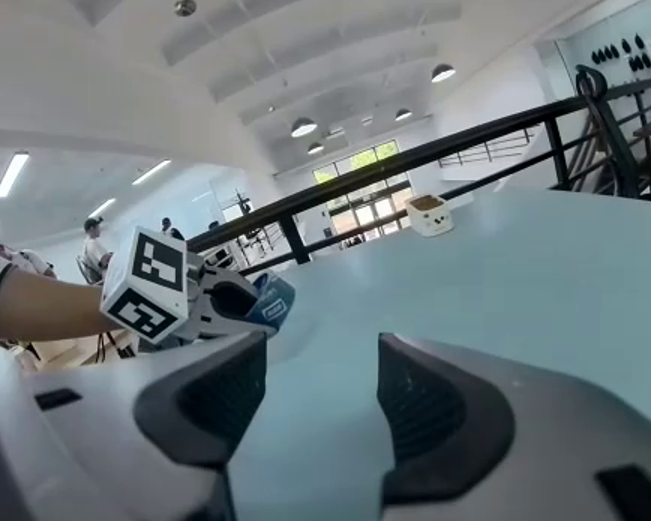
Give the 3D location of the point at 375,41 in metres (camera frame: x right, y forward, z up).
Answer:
(1.108, 3.284, 4.385)

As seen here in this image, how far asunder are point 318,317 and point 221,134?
466.8 cm

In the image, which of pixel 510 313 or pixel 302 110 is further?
pixel 302 110

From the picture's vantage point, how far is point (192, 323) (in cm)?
22.2

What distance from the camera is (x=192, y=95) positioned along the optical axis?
2.885 m

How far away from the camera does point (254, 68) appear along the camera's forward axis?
10.294 ft

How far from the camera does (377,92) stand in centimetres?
496.4

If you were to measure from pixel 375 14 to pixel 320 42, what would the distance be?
1.192 meters

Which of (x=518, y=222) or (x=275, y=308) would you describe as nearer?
(x=275, y=308)

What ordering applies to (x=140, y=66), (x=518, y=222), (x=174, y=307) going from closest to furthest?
(x=174, y=307) → (x=518, y=222) → (x=140, y=66)

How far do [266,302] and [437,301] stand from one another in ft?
0.940

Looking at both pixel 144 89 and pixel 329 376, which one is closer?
pixel 329 376

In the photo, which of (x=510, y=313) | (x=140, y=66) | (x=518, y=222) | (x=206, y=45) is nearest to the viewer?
(x=510, y=313)

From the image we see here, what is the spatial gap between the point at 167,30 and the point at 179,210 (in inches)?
155.67

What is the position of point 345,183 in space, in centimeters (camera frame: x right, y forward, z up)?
(8.1, 84.0, 29.3)

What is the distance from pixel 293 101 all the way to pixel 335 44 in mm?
1758

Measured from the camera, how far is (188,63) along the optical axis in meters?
2.352

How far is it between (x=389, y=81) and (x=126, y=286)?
22.552 ft

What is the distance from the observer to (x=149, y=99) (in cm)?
196.4

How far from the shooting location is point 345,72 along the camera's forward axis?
410.8cm

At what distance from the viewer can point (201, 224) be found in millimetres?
4997

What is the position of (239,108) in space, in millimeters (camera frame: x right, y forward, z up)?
(-1932, 4133, 3331)

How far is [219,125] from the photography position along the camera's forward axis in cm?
375.0
